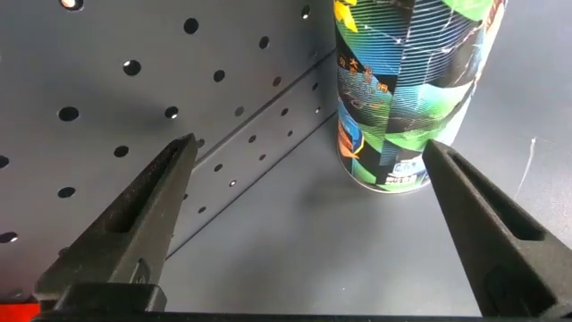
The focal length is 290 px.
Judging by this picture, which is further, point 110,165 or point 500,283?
point 110,165

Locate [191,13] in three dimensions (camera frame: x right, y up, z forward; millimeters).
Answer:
(-35, 55, 107)

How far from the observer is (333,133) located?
0.669ft

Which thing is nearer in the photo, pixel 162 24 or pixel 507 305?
pixel 507 305

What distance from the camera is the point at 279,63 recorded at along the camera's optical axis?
0.15 meters

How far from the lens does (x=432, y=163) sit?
11.8 centimetres

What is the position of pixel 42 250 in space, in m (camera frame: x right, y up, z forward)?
(-0.108, -0.038, 0.128)

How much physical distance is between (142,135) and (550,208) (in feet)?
0.71

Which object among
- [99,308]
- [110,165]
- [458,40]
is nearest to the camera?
[99,308]

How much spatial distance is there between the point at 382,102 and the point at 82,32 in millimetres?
109

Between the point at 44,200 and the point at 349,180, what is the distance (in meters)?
0.15

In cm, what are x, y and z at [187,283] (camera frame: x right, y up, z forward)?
(-5.9, -7.1, 17.4)

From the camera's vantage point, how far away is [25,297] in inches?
5.30

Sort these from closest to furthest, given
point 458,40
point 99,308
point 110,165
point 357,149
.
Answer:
point 99,308 → point 458,40 → point 110,165 → point 357,149

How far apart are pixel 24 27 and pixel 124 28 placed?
0.03 meters

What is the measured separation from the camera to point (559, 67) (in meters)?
0.21

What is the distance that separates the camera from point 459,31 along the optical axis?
92mm

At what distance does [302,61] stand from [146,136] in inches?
3.52

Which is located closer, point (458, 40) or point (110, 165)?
point (458, 40)

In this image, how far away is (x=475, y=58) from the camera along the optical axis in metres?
0.10

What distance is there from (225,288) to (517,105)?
22.4 centimetres

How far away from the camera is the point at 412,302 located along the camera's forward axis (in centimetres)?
15.2

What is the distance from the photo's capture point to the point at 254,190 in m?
0.19
